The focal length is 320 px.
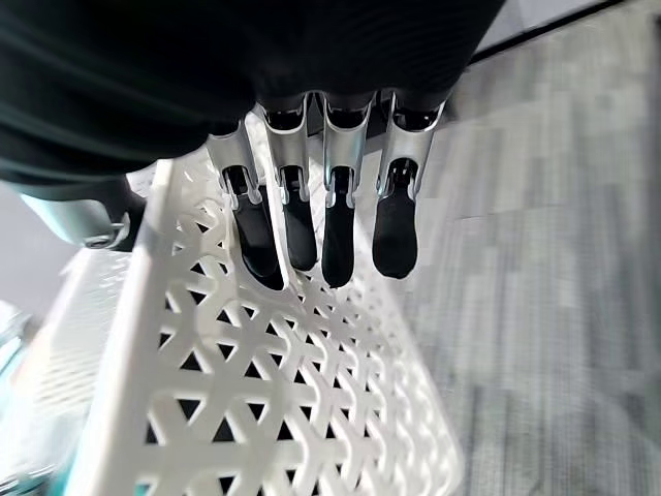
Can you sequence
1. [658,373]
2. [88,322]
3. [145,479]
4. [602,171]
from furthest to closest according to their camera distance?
[602,171]
[658,373]
[88,322]
[145,479]

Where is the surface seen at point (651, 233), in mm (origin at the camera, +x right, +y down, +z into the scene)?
(745, -68, 716)

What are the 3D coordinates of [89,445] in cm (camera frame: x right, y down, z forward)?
(-4.7, 3.8, 6.8)

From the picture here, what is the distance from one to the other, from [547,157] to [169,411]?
47.57 inches

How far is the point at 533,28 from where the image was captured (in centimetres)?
111.3

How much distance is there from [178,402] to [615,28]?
5.204ft

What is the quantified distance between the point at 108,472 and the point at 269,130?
0.340 feet

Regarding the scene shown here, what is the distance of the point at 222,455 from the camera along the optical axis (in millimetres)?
111

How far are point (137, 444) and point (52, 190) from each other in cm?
6.7

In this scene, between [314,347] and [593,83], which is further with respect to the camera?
[593,83]

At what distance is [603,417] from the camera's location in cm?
60.7

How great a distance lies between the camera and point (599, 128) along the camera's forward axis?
0.925 metres

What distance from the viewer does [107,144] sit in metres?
0.051

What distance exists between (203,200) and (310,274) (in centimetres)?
8.4

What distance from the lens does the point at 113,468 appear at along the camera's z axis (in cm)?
8.8

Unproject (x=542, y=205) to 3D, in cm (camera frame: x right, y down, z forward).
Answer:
(62.8, -16.2, 90.2)

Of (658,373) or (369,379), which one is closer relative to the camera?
(369,379)

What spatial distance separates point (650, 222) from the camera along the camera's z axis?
0.728 m

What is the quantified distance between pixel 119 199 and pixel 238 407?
8.0 centimetres

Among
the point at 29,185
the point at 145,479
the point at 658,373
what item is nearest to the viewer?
the point at 29,185

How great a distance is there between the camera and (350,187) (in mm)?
111

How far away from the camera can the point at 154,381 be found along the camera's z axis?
0.242 feet

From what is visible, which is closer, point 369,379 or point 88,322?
point 369,379
